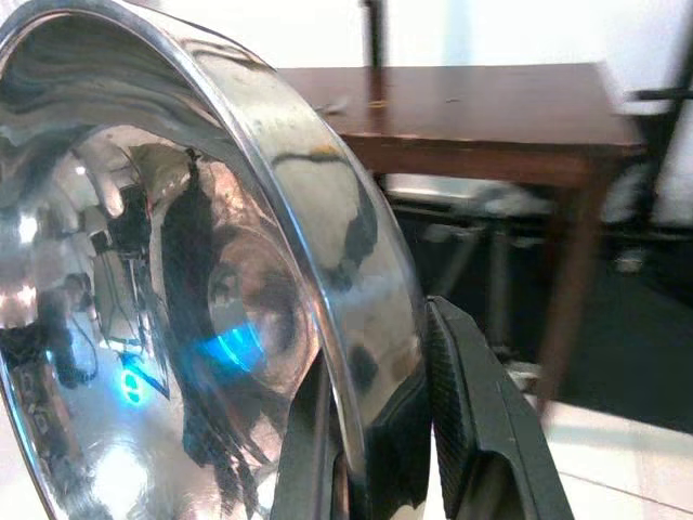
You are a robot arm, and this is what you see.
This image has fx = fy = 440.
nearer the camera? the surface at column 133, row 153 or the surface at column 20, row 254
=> the surface at column 133, row 153
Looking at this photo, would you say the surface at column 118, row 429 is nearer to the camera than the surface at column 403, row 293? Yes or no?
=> no
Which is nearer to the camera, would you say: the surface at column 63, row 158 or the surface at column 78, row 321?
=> the surface at column 63, row 158
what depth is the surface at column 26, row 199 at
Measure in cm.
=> 15.8 cm
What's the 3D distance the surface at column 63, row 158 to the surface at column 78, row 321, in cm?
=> 6.7 cm
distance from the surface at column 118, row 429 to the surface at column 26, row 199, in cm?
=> 9.4 cm
